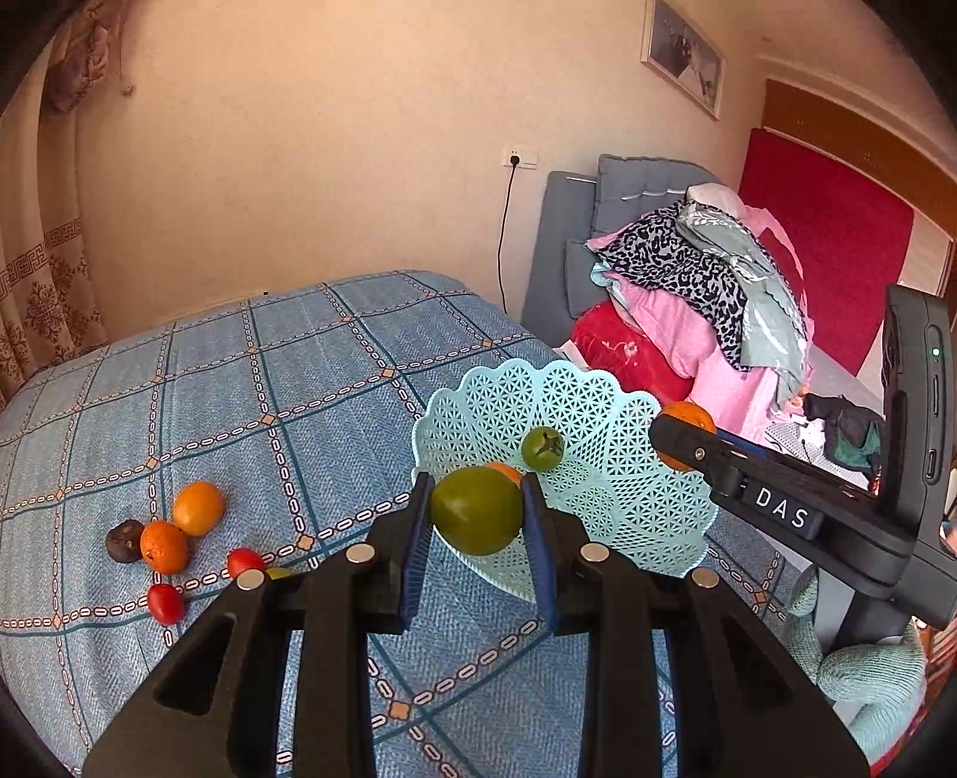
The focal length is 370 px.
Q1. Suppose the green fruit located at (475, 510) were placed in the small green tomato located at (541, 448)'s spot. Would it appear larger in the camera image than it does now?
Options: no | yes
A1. no

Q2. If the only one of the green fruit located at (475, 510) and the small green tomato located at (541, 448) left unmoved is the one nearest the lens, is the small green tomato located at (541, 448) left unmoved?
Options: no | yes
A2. no

